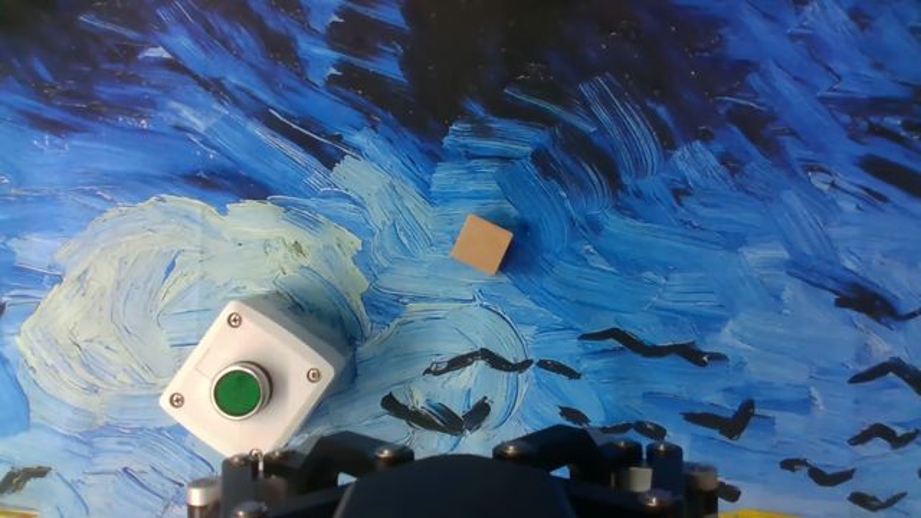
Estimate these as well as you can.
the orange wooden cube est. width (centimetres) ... 3
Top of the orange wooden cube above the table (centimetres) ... 3
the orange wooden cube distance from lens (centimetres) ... 40
